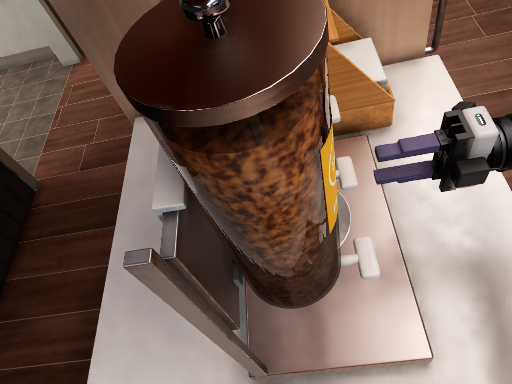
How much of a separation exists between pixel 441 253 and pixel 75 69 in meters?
3.036

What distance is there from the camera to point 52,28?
276.2 centimetres

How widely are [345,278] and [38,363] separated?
63.99 inches

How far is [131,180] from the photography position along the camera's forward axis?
2.882 ft

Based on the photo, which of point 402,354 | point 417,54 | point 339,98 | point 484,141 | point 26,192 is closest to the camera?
point 484,141

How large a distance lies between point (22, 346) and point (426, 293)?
180.8cm

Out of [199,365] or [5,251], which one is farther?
[5,251]

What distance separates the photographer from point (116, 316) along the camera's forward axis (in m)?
0.697

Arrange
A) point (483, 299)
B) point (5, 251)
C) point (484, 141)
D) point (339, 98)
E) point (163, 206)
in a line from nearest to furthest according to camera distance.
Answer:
point (163, 206) → point (484, 141) → point (483, 299) → point (339, 98) → point (5, 251)

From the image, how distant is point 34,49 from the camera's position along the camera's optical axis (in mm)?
3066

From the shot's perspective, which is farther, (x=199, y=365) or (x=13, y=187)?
(x=13, y=187)

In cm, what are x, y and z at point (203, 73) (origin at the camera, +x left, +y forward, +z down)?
(2.6, 19.4, -5.9)

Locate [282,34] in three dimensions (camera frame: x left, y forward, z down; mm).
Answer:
(-13, 198, -80)

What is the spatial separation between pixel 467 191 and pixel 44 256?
1.988 metres

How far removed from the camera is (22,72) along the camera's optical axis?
310.2 centimetres

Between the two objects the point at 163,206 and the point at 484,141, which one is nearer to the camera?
the point at 163,206

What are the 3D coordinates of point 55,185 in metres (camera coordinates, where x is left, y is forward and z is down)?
(1.171, 2.282, -0.038)

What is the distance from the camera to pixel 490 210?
657 mm

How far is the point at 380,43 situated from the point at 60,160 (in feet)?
6.990

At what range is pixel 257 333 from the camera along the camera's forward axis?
59.6cm

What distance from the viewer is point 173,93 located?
0.622ft

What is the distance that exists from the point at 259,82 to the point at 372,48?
67.8 centimetres

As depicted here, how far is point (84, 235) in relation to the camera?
202.1 centimetres
